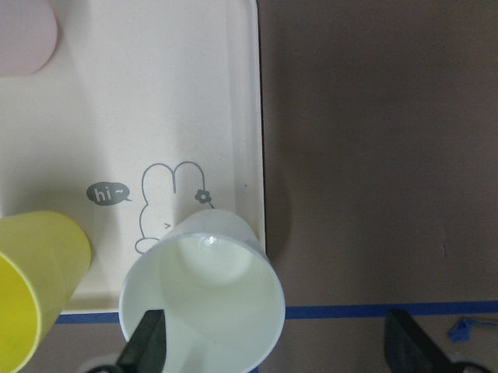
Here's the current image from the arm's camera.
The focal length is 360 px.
Lateral offset direction of the cup at [210, 275] relative to the TCP: left or right? Confirmed: left.
Give the along-axis distance from the fingertip plane to the cup at [210, 275]. Use cm. I'd say 9.1 centimeters.
